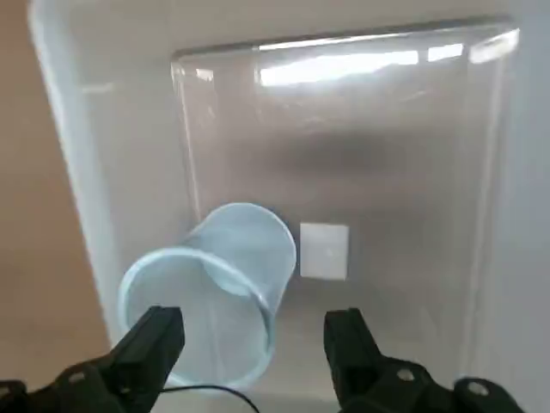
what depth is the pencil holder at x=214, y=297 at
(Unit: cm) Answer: 28.7 centimeters
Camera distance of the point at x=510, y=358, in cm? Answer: 25.0 centimeters
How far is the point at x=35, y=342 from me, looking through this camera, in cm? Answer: 35.2 centimeters
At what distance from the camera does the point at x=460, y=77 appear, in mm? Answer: 203 millimeters
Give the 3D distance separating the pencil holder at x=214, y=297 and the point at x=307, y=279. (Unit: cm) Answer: 8.4 centimeters
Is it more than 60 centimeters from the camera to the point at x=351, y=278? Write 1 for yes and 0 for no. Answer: 0
